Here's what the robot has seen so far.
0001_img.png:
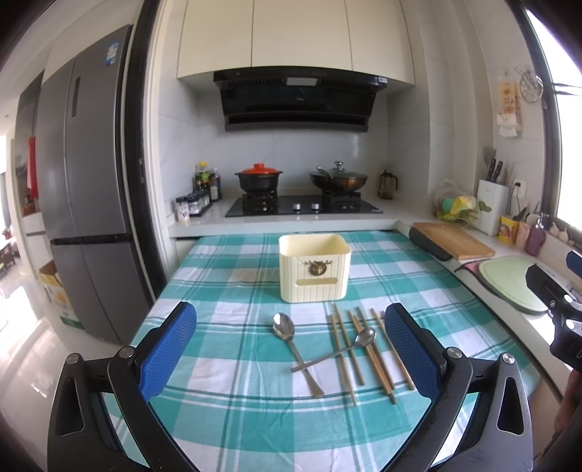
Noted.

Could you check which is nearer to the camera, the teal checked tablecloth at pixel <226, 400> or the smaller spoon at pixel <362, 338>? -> teal checked tablecloth
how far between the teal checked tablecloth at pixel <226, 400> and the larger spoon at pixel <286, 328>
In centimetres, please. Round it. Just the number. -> 18
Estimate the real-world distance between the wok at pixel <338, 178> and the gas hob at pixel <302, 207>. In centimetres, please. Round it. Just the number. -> 23
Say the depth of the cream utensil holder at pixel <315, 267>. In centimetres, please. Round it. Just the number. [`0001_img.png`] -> 48
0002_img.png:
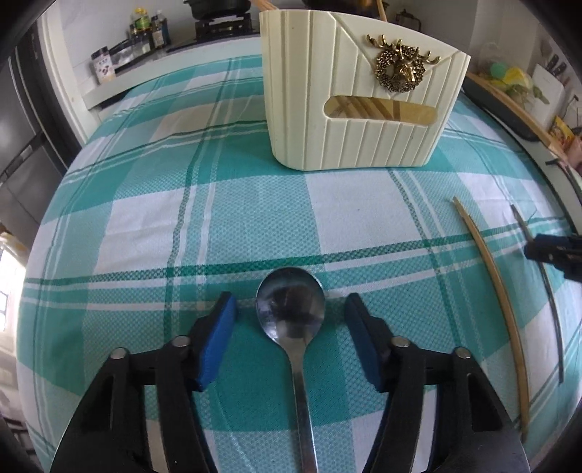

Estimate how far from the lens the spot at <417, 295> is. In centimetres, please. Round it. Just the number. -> 12
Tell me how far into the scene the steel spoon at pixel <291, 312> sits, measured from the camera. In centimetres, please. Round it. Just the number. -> 10
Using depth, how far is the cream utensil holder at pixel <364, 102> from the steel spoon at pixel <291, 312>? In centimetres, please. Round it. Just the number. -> 14
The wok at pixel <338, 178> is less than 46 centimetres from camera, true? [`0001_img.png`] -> nope
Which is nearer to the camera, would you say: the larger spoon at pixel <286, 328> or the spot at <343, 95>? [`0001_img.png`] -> larger spoon at pixel <286, 328>
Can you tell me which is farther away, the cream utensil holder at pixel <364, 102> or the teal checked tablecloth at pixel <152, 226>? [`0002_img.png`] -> teal checked tablecloth
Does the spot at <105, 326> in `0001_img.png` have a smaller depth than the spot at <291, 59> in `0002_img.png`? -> nope
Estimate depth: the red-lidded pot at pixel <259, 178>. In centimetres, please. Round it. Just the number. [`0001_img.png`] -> 107
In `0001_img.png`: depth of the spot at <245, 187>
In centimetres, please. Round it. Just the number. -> 111
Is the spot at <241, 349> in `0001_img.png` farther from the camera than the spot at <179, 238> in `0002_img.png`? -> yep
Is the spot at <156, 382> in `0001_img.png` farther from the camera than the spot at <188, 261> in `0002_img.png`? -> nope
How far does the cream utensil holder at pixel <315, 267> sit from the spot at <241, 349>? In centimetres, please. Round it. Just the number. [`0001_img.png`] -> 23
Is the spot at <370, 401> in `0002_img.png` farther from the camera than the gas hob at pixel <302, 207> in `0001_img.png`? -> nope
